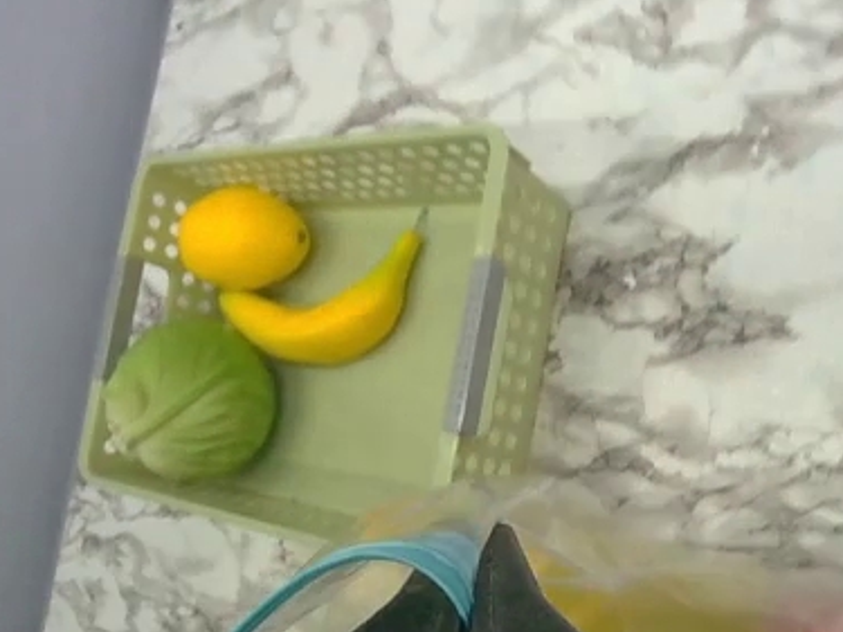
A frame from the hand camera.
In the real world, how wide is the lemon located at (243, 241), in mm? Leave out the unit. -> 79
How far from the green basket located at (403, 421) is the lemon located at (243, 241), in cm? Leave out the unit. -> 15.0
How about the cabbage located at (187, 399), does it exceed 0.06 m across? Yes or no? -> Yes.
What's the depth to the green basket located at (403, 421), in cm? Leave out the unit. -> 51.7
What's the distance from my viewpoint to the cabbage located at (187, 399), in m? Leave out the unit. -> 0.514
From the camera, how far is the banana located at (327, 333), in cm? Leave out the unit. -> 51.6
